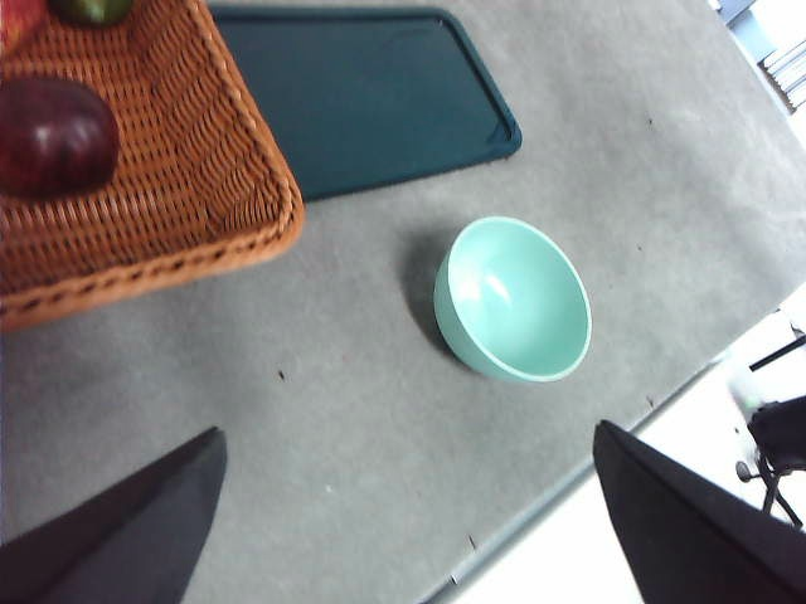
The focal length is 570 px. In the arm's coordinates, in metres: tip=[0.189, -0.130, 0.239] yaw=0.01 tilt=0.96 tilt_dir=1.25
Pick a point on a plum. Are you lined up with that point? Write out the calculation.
Plum: pixel (51, 132)
Going straight down, the gripper lands at: (235, 557)
Gap right in the picture ≈ -0.123 m
Gap up in the picture ≈ 0.168 m
Picture right, in the arm's axes = (cos(yaw), sin(yaw)) = (cos(0.01), sin(0.01)) = (1.000, 0.010)
Picture up, in the arm's axes = (-sin(yaw), cos(yaw)) = (-0.010, 1.000)
Move = gap right × picture right + gap up × picture up = -0.123 × (1.000, 0.010) + 0.168 × (-0.010, 1.000) = (-0.125, 0.167) m
Target = tip + move = (0.189, -0.130) + (-0.125, 0.167) = (0.064, 0.037) m
Distance to move = √((-0.125)² + 0.167²) = 0.209 m
Lined up (within 0.02 m)? 0.209 ≥ 0.02, so no
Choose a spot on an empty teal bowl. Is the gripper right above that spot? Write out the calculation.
Empty teal bowl: pixel (514, 298)
Going straight down, the gripper lands at: (235, 557)
Gap right in the picture ≈ 0.184 m
Gap up in the picture ≈ 0.192 m
Picture right, in the arm's axes = (cos(yaw), sin(yaw)) = (cos(0.01), sin(0.01)) = (1.000, 0.010)
Picture up, in the arm's axes = (-sin(yaw), cos(yaw)) = (-0.010, 1.000)
Move = gap right × picture right + gap up × picture up = 0.184 × (1.000, 0.010) + 0.192 × (-0.010, 1.000) = (0.182, 0.194) m
Target = tip + move = (0.189, -0.130) + (0.182, 0.194) = (0.371, 0.064) m
Distance to move = √(0.182² + 0.194²) = 0.266 m
Lined up (within 0.02 m)? 0.266 ≥ 0.02, so no
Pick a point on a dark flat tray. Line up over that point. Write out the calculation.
Dark flat tray: pixel (365, 95)
Going straight down, the gripper lands at: (235, 557)
Gap right in the picture ≈ 0.048 m
Gap up in the picture ≈ 0.345 m
Picture right, in the arm's axes = (cos(yaw), sin(yaw)) = (cos(0.01), sin(0.01)) = (1.000, 0.010)
Picture up, in the arm's axes = (-sin(yaw), cos(yaw)) = (-0.010, 1.000)
Move = gap right × picture right + gap up × picture up = 0.048 × (1.000, 0.010) + 0.345 × (-0.010, 1.000) = (0.045, 0.345) m
Target = tip + move = (0.189, -0.130) + (0.045, 0.345) = (0.234, 0.215) m
Distance to move = √(0.045² + 0.345²) = 0.348 m
Lined up before the move (within 0.02 m)? 0.348 ≥ 0.02, so no
